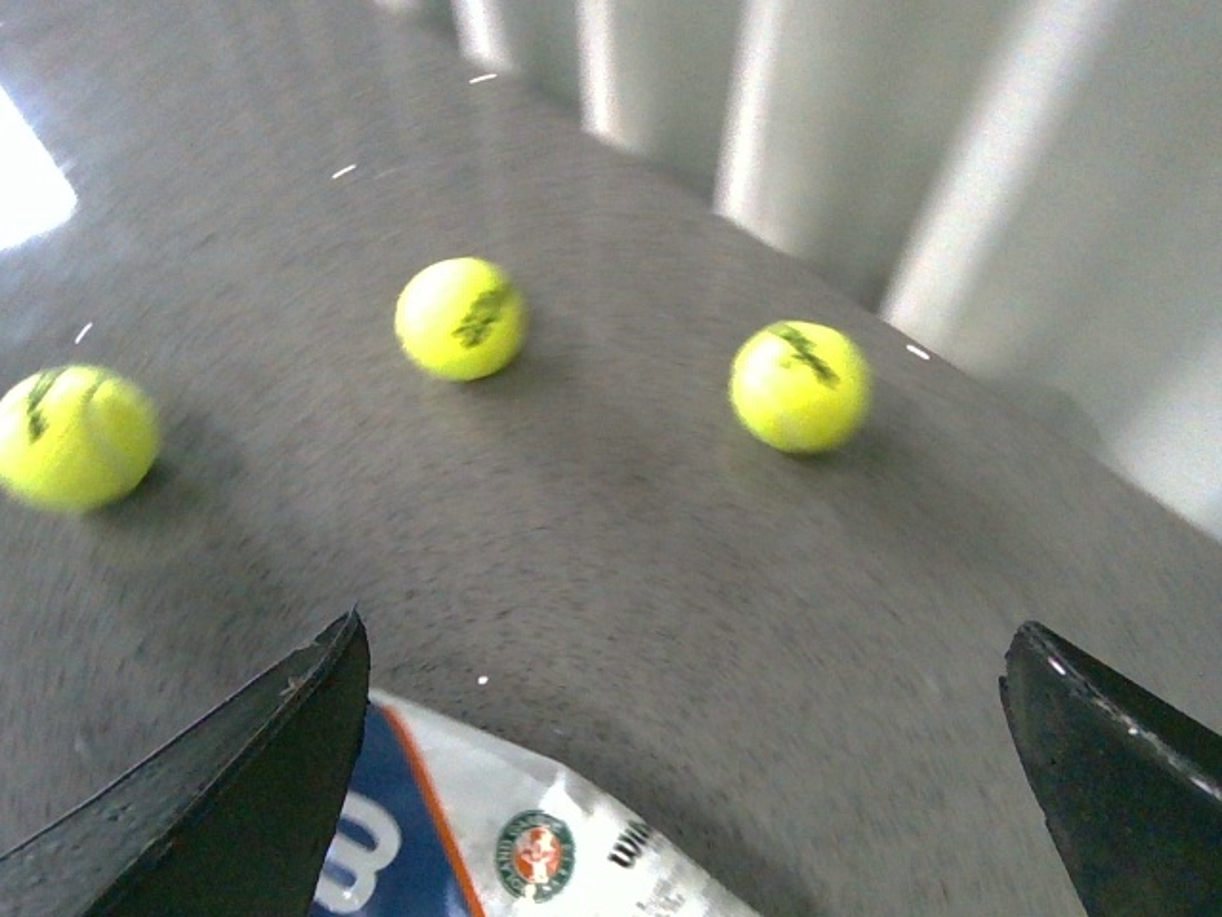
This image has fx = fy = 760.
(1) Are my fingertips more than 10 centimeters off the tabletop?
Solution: yes
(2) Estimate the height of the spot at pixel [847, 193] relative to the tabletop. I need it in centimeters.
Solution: 3.8 centimeters
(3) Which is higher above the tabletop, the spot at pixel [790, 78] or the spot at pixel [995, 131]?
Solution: the spot at pixel [995, 131]
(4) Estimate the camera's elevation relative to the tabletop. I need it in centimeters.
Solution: 34.3 centimeters
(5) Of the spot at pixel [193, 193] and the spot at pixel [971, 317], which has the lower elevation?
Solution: the spot at pixel [193, 193]
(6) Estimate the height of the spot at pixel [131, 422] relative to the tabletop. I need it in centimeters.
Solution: 4.6 centimeters
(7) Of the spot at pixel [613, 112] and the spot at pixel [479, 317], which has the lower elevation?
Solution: the spot at pixel [613, 112]
